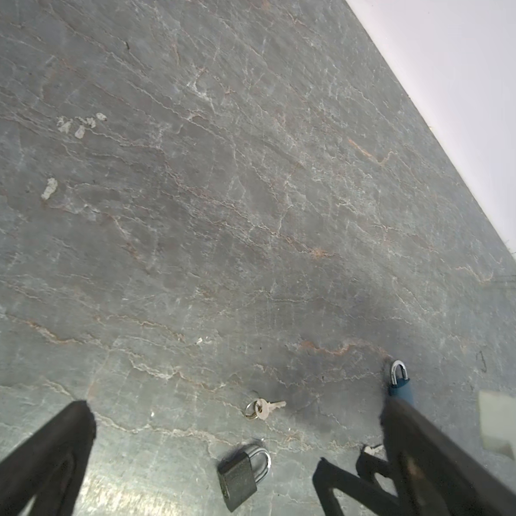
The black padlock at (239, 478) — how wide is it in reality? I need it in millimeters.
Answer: Best guess: 36 mm.
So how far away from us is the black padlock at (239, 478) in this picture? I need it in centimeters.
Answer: Estimated at 25.0 cm.
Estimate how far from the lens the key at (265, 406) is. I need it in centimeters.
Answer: About 28.4 cm from the camera.
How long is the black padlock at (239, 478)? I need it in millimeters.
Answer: It comes to about 55 mm.
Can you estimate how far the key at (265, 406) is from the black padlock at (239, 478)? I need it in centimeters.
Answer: Best guess: 6.0 cm.
